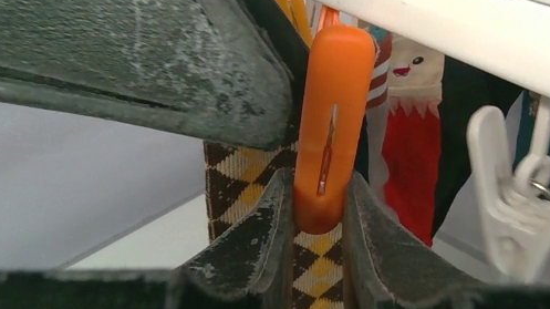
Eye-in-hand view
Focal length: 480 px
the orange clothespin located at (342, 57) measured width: 15 millimeters.
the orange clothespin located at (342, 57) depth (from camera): 112 millimeters.
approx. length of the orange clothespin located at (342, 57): 56 millimeters.
